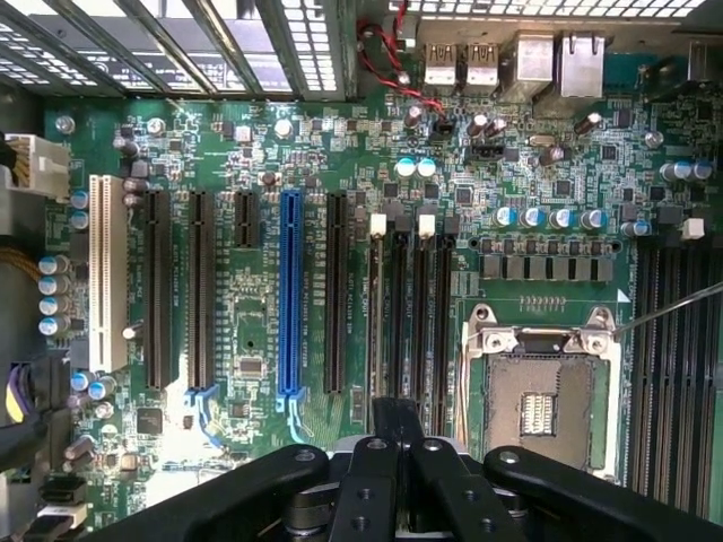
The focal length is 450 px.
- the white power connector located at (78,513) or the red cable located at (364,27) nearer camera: The red cable.
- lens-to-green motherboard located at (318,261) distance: 0.206 metres.
